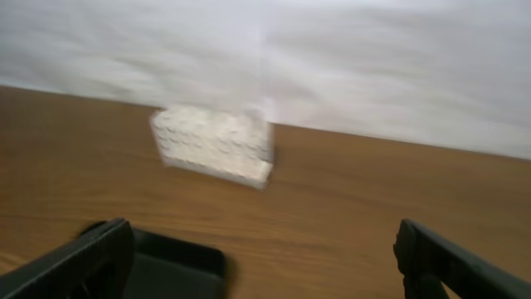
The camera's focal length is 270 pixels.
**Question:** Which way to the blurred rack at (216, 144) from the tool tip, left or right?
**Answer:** left

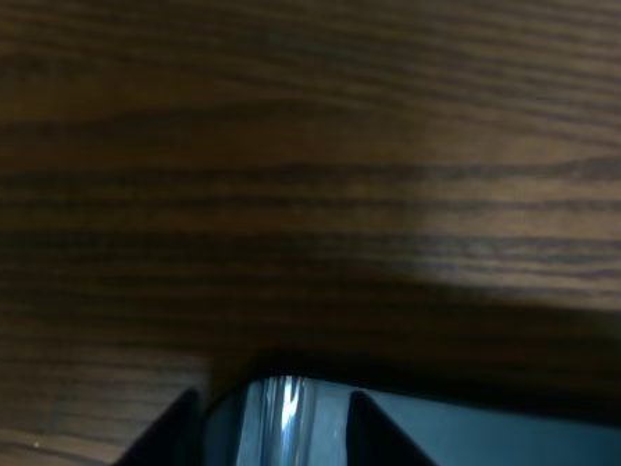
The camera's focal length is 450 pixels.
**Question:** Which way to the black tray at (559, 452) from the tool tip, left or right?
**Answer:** right

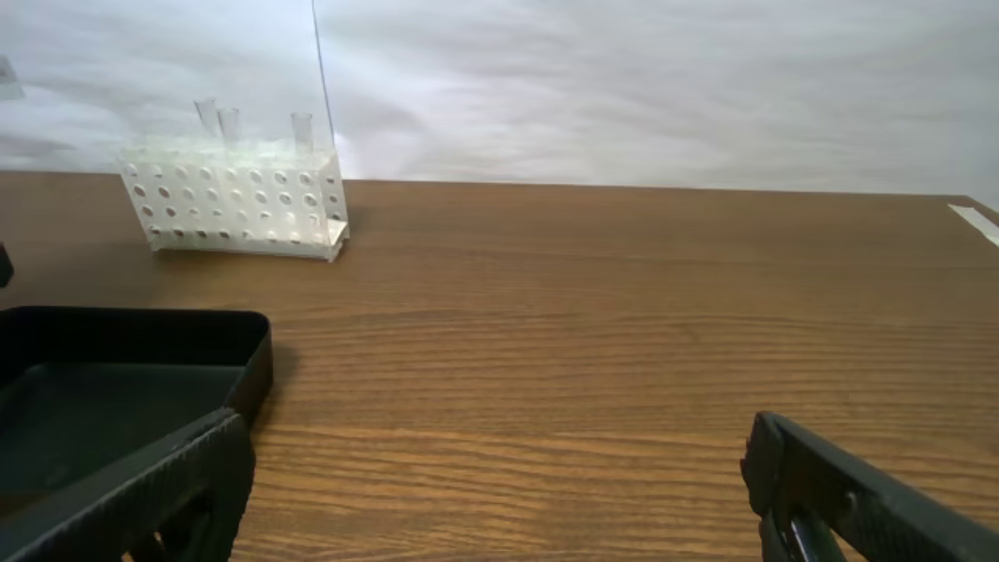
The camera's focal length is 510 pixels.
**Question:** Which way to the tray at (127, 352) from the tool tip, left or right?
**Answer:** left

